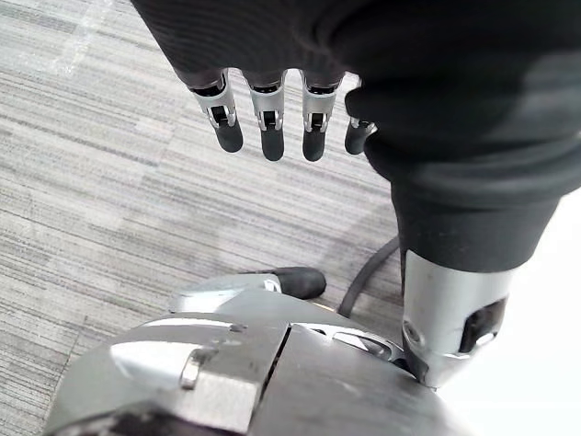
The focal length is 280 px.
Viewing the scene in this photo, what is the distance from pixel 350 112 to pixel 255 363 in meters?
0.066

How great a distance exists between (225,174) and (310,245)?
0.231 meters

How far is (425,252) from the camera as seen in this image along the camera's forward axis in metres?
0.068

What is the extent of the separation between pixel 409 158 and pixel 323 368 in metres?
0.064

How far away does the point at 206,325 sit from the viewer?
89 mm

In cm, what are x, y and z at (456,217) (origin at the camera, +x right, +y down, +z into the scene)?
(3.6, 0.0, 5.9)

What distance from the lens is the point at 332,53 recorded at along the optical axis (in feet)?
0.215

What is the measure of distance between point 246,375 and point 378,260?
1.786 feet

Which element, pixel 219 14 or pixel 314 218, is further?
pixel 314 218

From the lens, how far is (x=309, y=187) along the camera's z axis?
0.596 m

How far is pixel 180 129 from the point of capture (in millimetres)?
608

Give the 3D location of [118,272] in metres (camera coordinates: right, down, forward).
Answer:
(-0.334, 0.107, 0.551)

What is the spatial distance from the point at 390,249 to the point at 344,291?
130 mm

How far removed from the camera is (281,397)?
0.060 meters

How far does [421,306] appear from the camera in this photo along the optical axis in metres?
0.076

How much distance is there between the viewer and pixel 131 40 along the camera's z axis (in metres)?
0.653

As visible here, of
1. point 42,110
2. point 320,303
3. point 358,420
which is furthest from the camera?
point 42,110

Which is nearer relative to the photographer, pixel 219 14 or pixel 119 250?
pixel 219 14

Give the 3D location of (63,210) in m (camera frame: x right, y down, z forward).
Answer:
(-0.454, -0.015, 0.576)

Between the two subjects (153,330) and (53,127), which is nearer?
(153,330)

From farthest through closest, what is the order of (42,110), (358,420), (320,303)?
(42,110)
(320,303)
(358,420)

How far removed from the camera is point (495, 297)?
6.6 centimetres

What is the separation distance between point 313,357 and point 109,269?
1.933 feet
